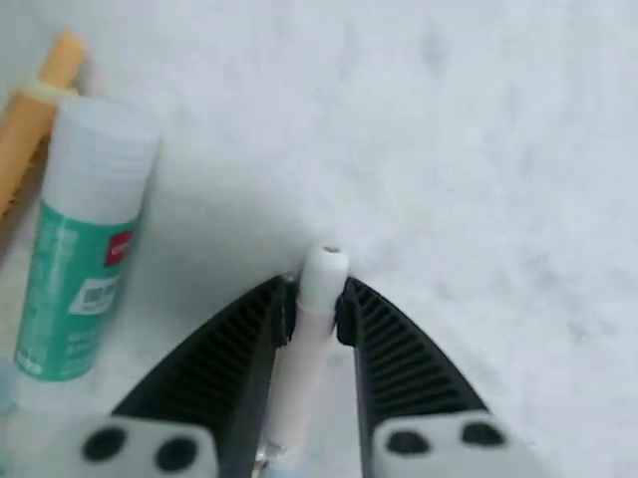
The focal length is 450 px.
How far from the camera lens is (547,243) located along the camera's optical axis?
0.136 metres

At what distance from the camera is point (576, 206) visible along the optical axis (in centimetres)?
13.2

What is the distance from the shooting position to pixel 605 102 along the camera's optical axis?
0.122 metres

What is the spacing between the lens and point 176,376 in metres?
0.097

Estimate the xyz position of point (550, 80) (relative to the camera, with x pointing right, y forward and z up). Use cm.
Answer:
(6.0, 12.1, 4.3)

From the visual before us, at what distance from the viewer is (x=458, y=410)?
0.088 meters

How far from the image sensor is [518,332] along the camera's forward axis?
0.147 metres

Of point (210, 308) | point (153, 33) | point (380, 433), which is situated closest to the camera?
point (380, 433)

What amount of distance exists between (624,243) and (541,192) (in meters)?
0.030

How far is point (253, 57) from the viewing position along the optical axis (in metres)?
0.125

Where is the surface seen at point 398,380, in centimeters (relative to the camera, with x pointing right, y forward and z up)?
(1.5, 9.7, -3.1)

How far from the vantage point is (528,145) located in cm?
12.7

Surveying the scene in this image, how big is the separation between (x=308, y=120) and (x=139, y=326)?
94 mm

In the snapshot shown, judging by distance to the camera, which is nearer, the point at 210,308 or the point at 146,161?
the point at 146,161

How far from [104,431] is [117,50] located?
10.2 cm

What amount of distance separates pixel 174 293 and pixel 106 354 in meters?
0.039

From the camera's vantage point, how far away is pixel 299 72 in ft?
0.412

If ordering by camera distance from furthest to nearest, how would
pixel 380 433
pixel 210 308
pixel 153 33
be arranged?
pixel 210 308 → pixel 153 33 → pixel 380 433

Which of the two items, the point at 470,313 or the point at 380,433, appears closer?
the point at 380,433

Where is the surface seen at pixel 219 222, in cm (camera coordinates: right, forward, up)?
(-3.5, 14.3, 0.5)

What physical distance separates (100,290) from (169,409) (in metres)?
0.064

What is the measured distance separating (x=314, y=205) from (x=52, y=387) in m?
0.114

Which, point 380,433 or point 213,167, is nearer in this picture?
point 380,433
